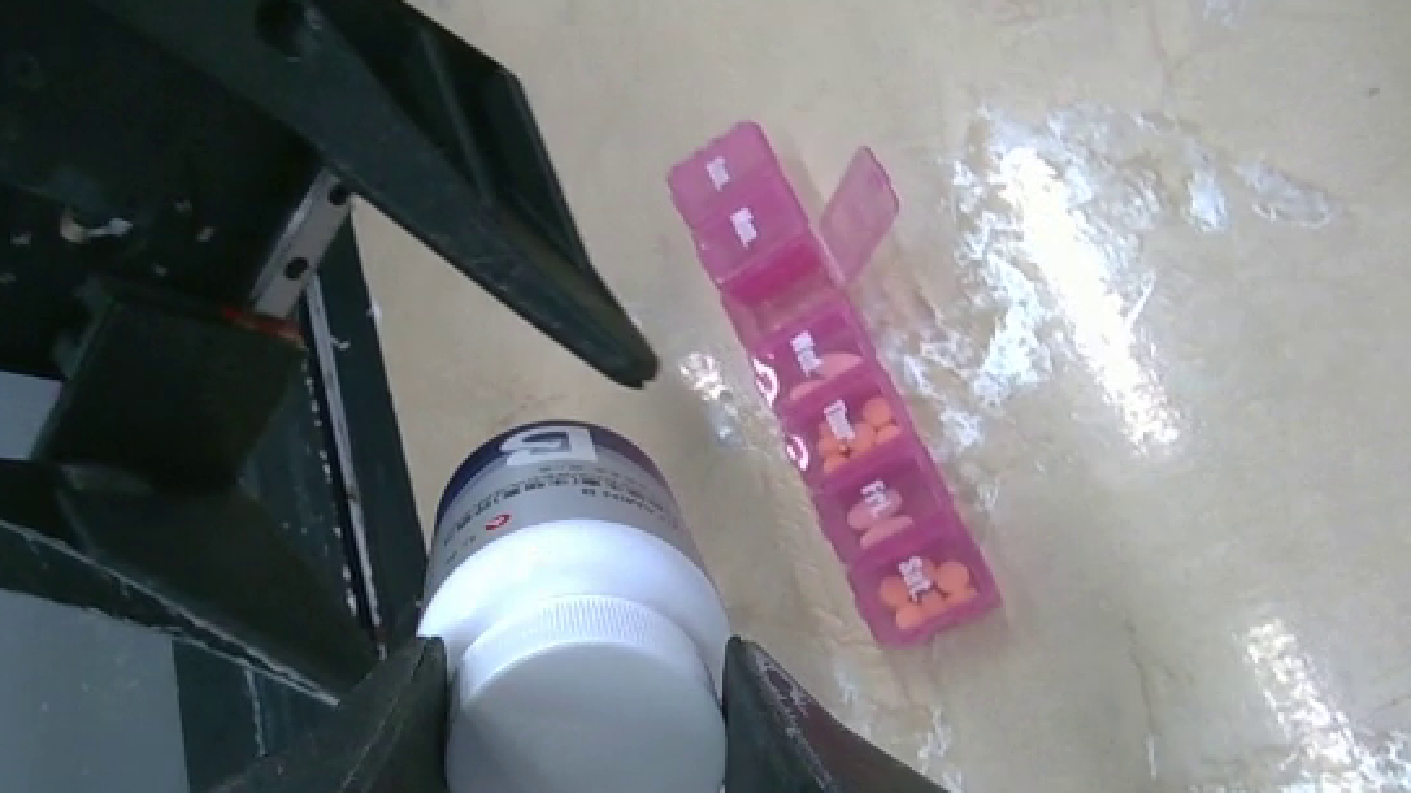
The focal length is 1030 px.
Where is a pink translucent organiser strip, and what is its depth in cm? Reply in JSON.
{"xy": [783, 271], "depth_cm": 36.4}
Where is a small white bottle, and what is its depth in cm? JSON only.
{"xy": [575, 614], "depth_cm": 13.5}
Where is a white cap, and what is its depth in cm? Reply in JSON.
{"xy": [588, 721], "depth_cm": 13.5}
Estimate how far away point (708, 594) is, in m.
0.152
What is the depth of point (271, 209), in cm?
21.7
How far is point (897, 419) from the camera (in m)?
0.326
